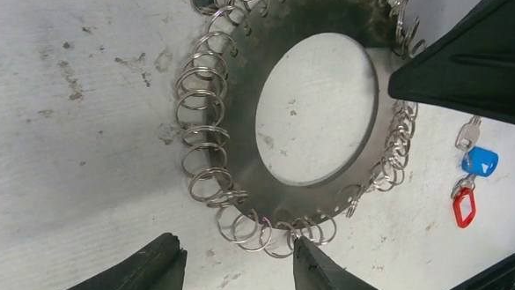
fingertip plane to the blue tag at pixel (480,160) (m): 0.14
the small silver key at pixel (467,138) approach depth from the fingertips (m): 0.15
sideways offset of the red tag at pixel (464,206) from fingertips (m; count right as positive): 0.20
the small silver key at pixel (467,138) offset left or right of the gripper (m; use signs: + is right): 0.18
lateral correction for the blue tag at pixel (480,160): right
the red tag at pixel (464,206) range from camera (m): 0.34
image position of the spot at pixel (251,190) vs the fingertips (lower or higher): higher
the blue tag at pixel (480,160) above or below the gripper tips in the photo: above
